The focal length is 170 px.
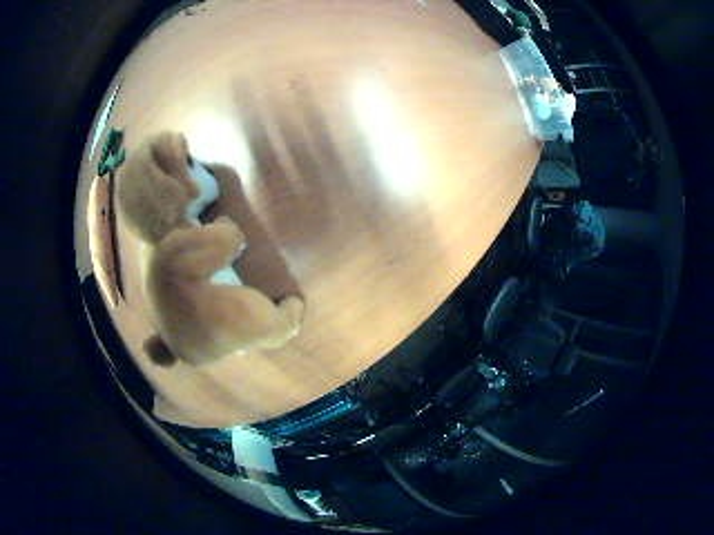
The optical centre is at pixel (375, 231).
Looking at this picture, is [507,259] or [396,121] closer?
[396,121]

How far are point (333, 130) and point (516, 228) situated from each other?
2.50 meters

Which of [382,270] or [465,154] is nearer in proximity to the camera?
[382,270]

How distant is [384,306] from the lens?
19.9 centimetres

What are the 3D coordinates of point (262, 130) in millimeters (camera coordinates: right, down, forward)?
(-109, -93, 122)

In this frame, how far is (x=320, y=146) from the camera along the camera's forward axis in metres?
0.15

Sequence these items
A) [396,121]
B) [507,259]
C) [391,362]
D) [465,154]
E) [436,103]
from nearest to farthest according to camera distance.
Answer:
1. [396,121]
2. [436,103]
3. [465,154]
4. [391,362]
5. [507,259]

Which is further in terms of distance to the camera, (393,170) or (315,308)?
(393,170)

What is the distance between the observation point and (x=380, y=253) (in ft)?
0.62

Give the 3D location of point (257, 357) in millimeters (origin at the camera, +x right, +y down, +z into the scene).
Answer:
(-138, 149, 131)

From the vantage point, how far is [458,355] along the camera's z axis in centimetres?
159.9

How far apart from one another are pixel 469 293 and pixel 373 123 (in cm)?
184.0

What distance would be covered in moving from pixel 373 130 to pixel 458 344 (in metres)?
2.25

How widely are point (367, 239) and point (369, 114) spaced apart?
5.60 inches

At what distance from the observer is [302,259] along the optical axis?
0.497 ft

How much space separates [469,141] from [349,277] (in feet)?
0.96

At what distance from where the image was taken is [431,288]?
0.23 m

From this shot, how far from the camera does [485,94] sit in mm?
280

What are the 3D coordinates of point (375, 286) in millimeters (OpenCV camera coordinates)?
(-2, 68, 190)

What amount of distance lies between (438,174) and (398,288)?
0.535ft

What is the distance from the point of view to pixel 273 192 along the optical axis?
0.441 feet

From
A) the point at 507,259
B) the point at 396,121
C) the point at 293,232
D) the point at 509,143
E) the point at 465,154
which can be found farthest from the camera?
the point at 507,259

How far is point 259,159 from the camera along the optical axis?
0.411 feet
